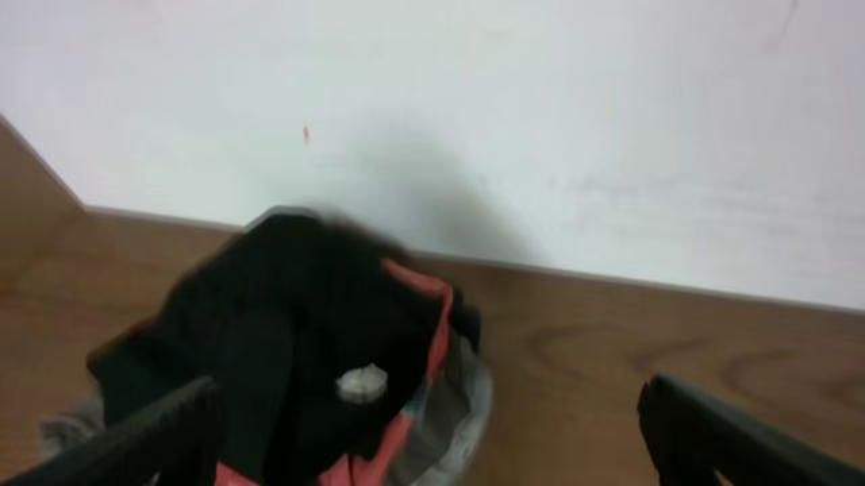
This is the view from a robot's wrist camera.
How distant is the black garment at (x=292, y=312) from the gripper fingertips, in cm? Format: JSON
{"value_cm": 25.9}
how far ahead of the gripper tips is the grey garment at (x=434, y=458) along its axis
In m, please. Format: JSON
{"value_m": 0.165}
